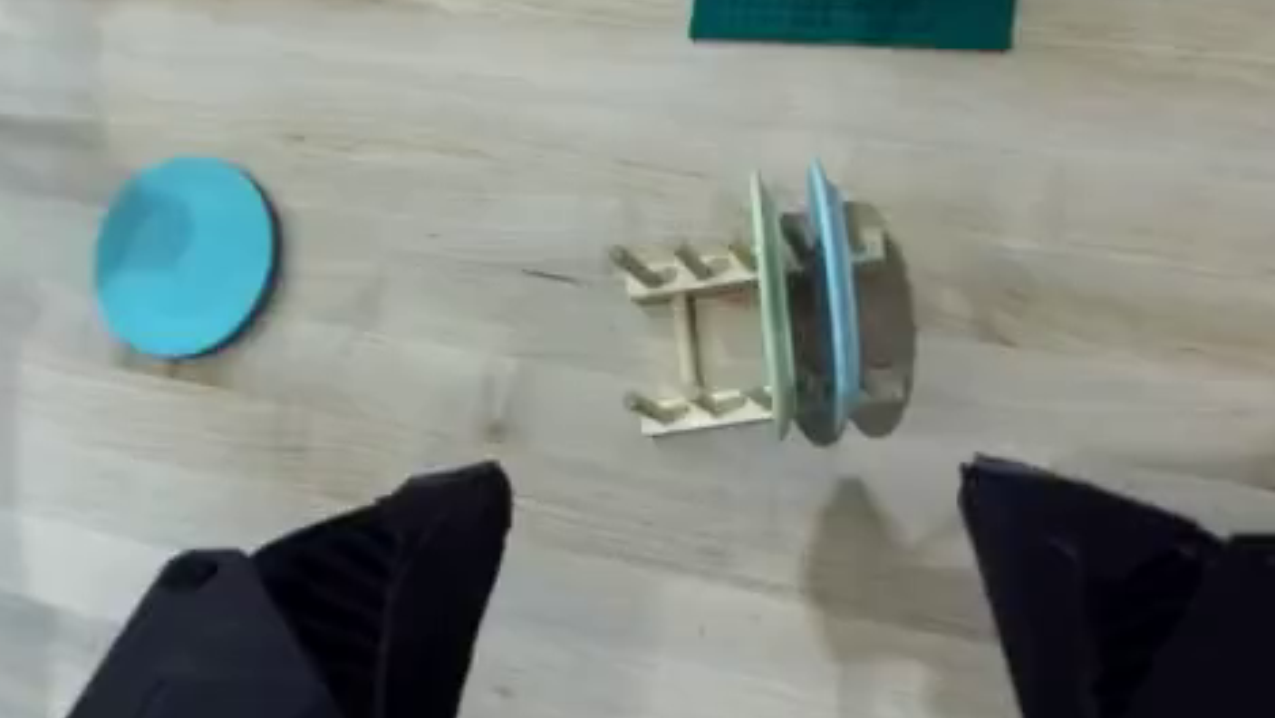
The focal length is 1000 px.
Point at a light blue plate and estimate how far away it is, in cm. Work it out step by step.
Pixel: (188, 227)
Edges: (186, 159), (186, 354)
Size in the image = 354 - 159 = 195 px
Physical size ≈ 11.3 cm
Distance = focal length * physical size / size in the image = 1000 * 11.3 / 195 = 57.9 cm
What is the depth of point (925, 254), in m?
0.475
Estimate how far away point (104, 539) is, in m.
0.554
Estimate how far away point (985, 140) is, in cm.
47.4
